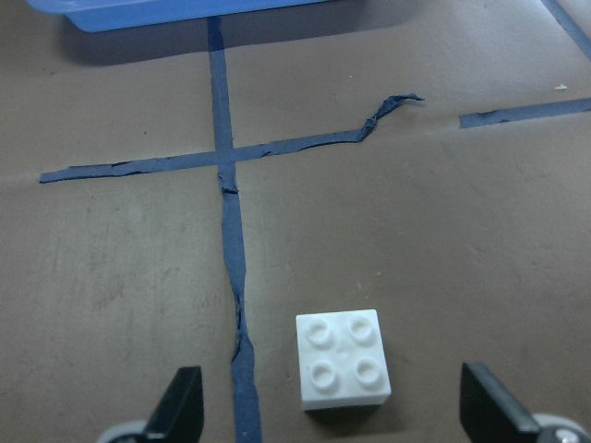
> Please say distance from gripper finger tip until the white block. (in centimetres) Round it.
1cm
